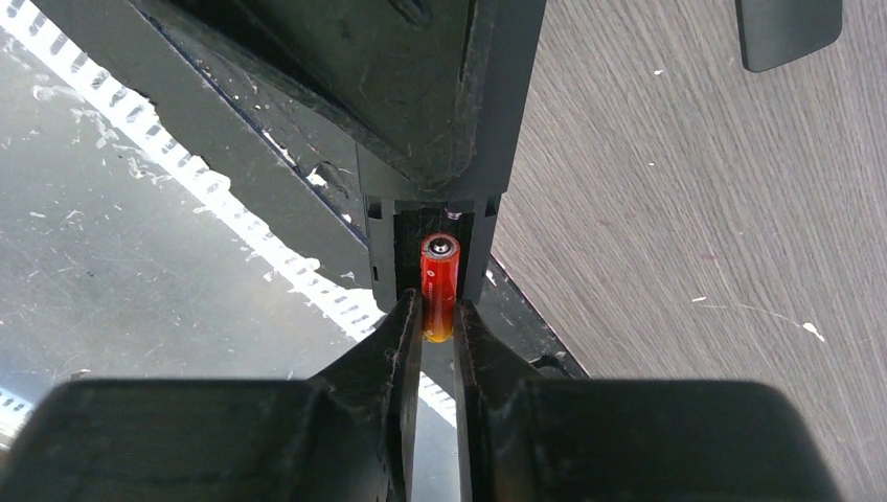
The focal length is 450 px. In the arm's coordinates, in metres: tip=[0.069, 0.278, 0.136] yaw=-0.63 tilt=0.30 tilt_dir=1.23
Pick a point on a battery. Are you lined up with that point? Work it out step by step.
Battery: at (438, 245)
Where the gripper would land: (461, 157)
Offset right in the image ≈ 0.002 m
Offset up in the image ≈ 0.030 m (measured in the arm's xy plane; from this camera angle, the point appears below the landing spot)
Image right, in the arm's axes = (cos(yaw), sin(yaw)) = (cos(-0.63), sin(-0.63)) = (0.808, -0.589)
Image up, in the arm's axes = (-sin(yaw), cos(yaw)) = (0.589, 0.808)
Move = offset right × image right + offset up × image up = 0.002 × (0.808, -0.589) + 0.030 × (0.589, 0.808) = (0.019, 0.023) m
New position = tip + move = (0.069, 0.278) + (0.019, 0.023) = (0.088, 0.301) m
Length of the move = √(0.019² + 0.023²) = 0.030 m
Lined up (within 0.02 m)? 0.030 ≥ 0.02, so no
